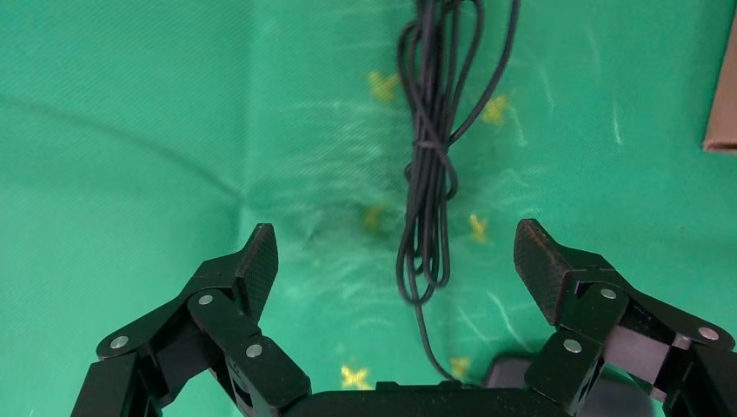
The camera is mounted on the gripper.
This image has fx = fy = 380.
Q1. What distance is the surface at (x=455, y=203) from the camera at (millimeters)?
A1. 186 mm

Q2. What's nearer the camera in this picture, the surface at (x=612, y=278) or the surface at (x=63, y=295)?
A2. the surface at (x=612, y=278)

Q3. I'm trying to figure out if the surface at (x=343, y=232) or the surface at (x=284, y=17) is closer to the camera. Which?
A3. the surface at (x=284, y=17)

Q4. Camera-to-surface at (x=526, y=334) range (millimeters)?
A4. 210 mm

